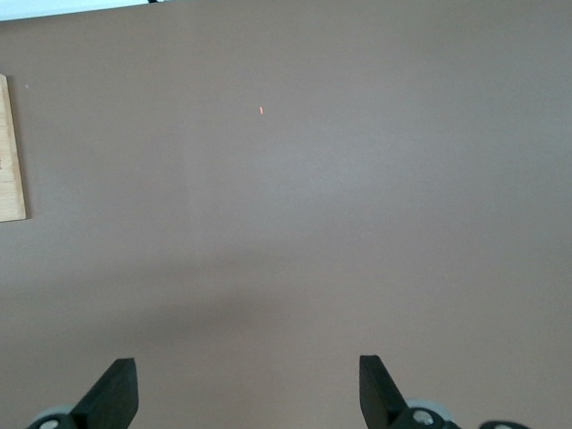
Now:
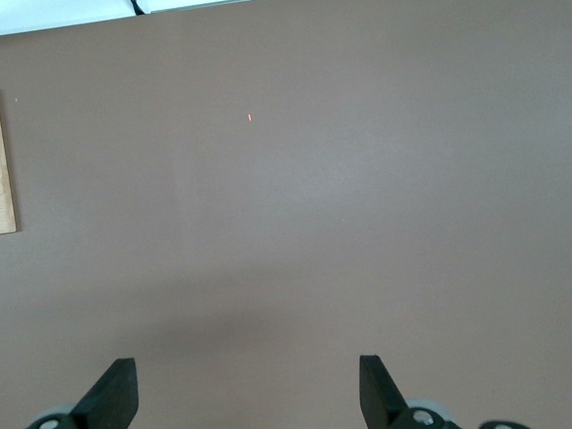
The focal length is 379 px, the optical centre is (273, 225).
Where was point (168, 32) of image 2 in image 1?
[180, 22]
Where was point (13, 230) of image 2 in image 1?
[23, 217]
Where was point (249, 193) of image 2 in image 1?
[258, 186]
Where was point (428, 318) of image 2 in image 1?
[430, 313]
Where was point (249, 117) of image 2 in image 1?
[260, 110]
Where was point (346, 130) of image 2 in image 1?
[356, 126]
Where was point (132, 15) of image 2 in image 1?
[144, 2]
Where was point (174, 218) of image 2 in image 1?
[183, 209]
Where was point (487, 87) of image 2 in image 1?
[498, 86]
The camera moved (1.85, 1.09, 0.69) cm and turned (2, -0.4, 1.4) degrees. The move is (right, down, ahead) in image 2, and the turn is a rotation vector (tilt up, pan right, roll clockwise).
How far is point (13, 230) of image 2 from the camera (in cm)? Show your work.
In image 1: (23, 217)
Lens distortion: small
Corrected for the turn = (23, 217) rotated by (-2, 0.4, -1.4) degrees = (27, 236)
Disparity in x = 27 − 13 = 14 px
Pixels from centre = 27 − 273 = -246 px
Depth = (focal length × move right − pixels from centre × move ahead) ÷ disparity = (379 × 1.85 − (-246) × 0.69) ÷ 14 = (701.15 − (-169.74)) ÷ 14 = 870.89 ÷ 14 = 62.2 cm
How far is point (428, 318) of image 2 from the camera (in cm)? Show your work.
In image 1: (430, 313)
Lens distortion: small
Corrected for the turn = (430, 313) rotated by (-2, 0.4, -1.4) degrees = (437, 323)
Disparity in x = 437 − 428 = 9 px, too small to triangulate
Depth by eye ≈ 62.7 cm
